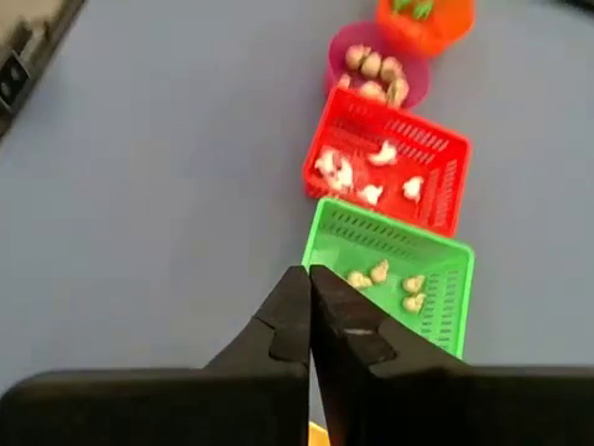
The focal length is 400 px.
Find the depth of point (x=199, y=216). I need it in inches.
15.2
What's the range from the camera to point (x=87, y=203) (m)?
0.363
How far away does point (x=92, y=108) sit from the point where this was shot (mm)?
393
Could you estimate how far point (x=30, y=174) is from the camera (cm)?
35.9
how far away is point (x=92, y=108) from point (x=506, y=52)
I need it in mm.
522
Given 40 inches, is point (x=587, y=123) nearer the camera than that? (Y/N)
Y.
